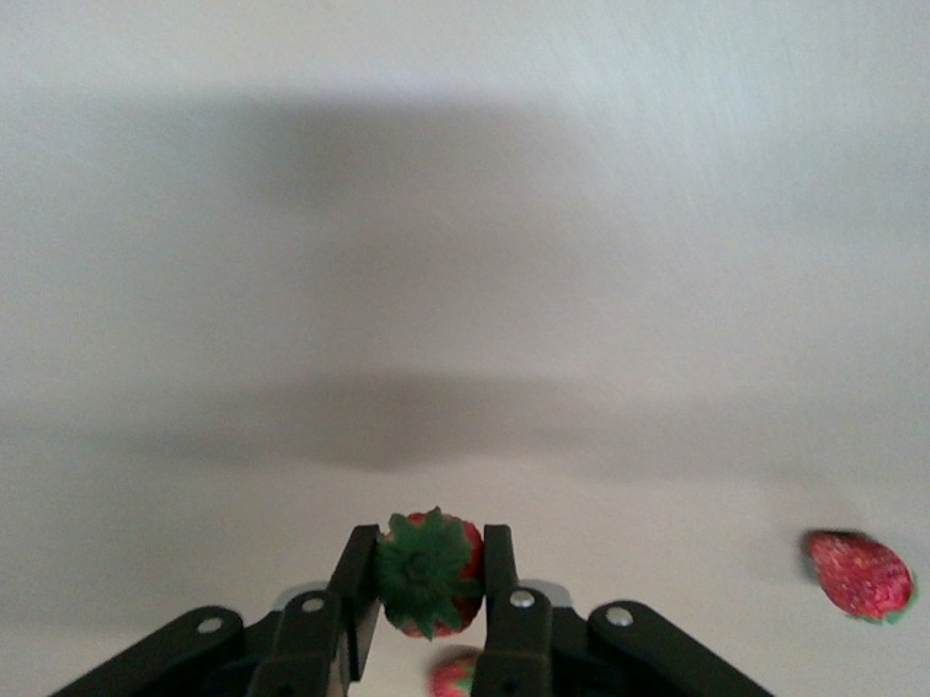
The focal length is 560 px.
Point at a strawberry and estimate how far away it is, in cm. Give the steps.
Location: (426, 571)
Endpoints: (428, 511), (428, 638)
Size in pixels = 638 - 511 = 127 px
Physical size ≈ 2.9 cm
Depth = focal length * physical size / size in pixels = 560 * 2.9 / 127 = 12.8 cm
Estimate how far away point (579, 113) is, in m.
0.18
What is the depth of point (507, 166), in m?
0.19
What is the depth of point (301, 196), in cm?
19.9
